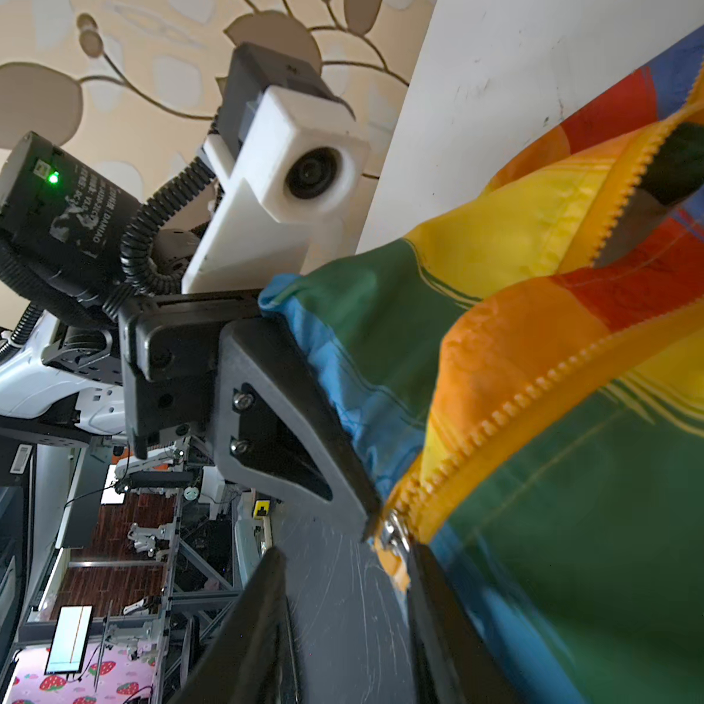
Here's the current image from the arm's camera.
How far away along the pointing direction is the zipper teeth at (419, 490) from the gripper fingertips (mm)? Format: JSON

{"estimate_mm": 14}

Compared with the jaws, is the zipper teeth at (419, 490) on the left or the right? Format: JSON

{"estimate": "right"}

